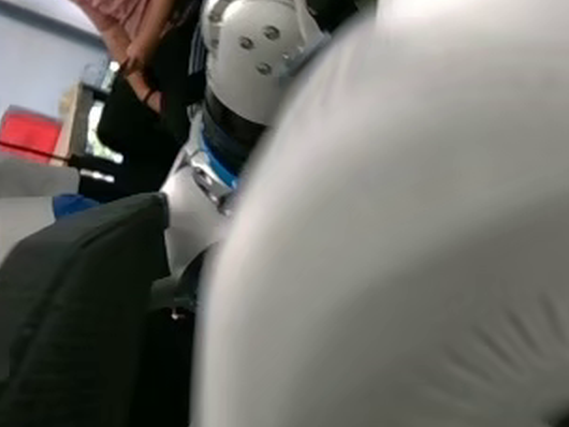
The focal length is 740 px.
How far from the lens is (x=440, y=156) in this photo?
0.07 meters

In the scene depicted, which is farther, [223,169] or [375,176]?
[223,169]

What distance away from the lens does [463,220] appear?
6.9cm

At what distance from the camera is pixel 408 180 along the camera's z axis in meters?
0.07

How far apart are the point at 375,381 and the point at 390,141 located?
0.081 ft

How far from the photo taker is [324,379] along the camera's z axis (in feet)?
0.27

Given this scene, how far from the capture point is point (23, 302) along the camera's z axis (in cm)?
7.5

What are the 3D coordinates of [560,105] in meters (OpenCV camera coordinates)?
(0.027, -0.010, 0.069)

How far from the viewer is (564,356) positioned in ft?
0.23

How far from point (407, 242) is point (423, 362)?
0.039 ft

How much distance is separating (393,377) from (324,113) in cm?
3.1

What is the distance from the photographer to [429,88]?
0.244 feet

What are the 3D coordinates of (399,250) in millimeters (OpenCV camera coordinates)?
(11, 4, 72)

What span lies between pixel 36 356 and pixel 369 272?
3.2cm

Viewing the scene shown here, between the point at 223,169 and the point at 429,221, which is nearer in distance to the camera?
the point at 429,221

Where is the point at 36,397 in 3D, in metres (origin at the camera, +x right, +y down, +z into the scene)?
(-0.022, 0.016, 0.069)

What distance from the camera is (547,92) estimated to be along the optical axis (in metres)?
0.07

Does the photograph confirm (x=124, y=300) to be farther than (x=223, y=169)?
No

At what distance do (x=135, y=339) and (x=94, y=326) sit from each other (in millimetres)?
13

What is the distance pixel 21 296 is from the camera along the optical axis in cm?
7.5
